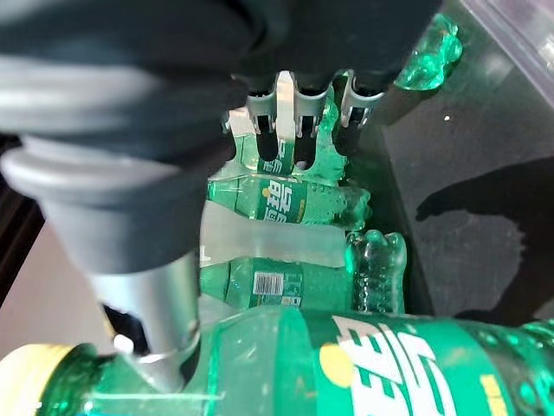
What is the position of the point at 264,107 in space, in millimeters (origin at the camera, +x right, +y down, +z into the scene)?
(0, -66, 160)

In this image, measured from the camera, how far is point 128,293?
64mm

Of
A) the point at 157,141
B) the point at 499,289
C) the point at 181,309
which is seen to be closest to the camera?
the point at 157,141

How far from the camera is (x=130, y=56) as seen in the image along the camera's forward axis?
0.127ft

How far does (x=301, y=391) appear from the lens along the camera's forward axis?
71mm

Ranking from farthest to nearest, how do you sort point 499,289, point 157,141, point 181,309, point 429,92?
point 429,92 → point 499,289 → point 181,309 → point 157,141

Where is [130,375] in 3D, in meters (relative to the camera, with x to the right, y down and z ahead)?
(-0.040, 0.046, 0.082)

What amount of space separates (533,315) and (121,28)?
209 millimetres

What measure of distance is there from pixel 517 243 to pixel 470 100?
10.8 centimetres

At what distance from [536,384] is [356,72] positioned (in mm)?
120

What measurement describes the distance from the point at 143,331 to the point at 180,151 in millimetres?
47

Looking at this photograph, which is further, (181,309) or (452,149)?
(452,149)

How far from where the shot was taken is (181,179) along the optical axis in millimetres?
53

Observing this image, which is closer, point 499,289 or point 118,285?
point 118,285

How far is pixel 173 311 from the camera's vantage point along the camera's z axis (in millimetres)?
70

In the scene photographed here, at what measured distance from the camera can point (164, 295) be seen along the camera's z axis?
2.62 inches

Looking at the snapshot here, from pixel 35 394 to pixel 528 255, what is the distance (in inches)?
8.89

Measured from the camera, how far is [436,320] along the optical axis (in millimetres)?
93

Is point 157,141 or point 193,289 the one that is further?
point 193,289

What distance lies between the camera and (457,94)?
0.682ft

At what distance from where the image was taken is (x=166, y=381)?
78mm

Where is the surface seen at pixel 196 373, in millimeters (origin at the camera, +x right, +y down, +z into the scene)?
(-20, 46, 82)

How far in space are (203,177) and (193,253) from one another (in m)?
0.02
